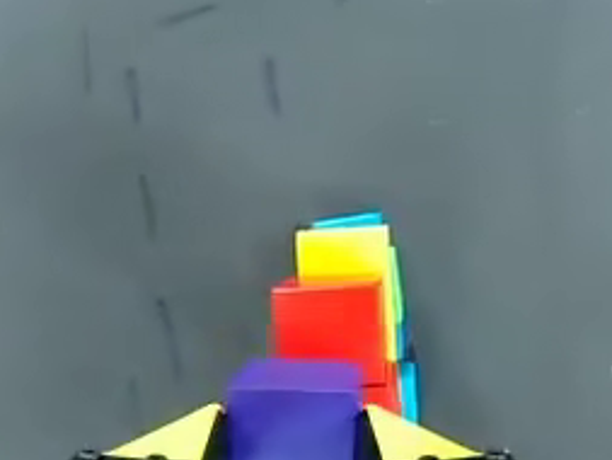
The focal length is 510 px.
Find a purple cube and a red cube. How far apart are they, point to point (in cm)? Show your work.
Purple cube: pixel (291, 407), depth ≈ 10.1 cm
Red cube: pixel (327, 318), depth ≈ 14.0 cm
Offset in the image plane ≈ 1.6 cm
Depth offset = 14.0 - 10.1 = 3.9 cm
Straight-line distance = √(offset in the image plane² + depth offset²) = √(1.6² + 3.9²) = 4.2 cm
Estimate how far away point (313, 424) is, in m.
0.101
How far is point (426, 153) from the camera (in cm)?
24.9
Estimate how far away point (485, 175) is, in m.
0.242
